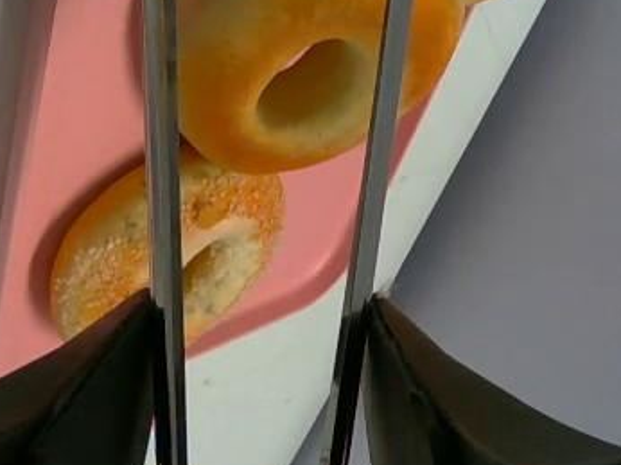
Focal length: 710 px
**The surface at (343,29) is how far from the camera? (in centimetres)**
18.9 centimetres

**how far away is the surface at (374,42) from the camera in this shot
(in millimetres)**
195 millimetres

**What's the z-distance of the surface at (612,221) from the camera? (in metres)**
0.440 metres

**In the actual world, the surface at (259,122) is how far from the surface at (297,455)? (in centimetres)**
47.1 centimetres

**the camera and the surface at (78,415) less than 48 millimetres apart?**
no

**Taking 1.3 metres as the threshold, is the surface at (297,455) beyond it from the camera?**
no

